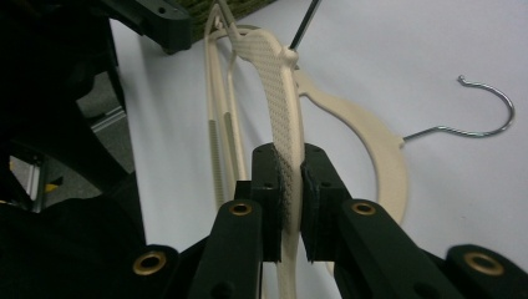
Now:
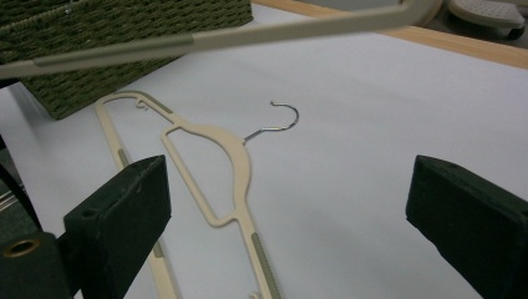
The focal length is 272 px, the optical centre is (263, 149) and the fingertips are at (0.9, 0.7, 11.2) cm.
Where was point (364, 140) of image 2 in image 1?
out of view
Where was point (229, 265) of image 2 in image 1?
out of view
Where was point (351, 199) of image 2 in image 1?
out of view
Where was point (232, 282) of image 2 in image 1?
out of view
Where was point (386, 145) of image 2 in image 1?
out of view
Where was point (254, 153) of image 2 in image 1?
[418, 166]
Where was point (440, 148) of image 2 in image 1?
out of view
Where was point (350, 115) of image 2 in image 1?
out of view
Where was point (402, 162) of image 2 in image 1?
out of view
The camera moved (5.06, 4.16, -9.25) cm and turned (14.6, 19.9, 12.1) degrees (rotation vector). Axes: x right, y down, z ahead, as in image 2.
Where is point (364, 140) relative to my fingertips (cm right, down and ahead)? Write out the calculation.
In image 1: out of view, so can't triangulate
Estimated depth ~ 27.9 cm
Right of the camera = (x - centre x) * depth / focal length = (364 - 263) * 27.9 / 272 = 10.4 cm
Down from the camera = (y - centre y) * depth / focal length = (140 - 149) * 27.9 / 272 = -0.9 cm
From the fingertips = (right, down, depth) - fingertips = (10.4, -0.9, 27.9) - (0.9, 0.7, 11.2) = (9.5, -1.6, 16.7) cm
Would closing now pinch that exact spot? no
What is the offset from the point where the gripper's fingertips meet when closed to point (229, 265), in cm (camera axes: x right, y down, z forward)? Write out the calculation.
In image 1: out of view, so can't triangulate
Estimated depth ~ 20.8 cm
Right of the camera = (x - centre x) * depth / focal length = (229 - 263) * 20.8 / 272 = -2.6 cm
Down from the camera = (y - centre y) * depth / focal length = (265 - 149) * 20.8 / 272 = 8.9 cm
From the fingertips = (right, down, depth) - fingertips = (-2.6, 8.9, 20.8) - (0.9, 0.7, 11.2) = (-3.5, 8.2, 9.6) cm
Would closing now pinch that exact spot? no
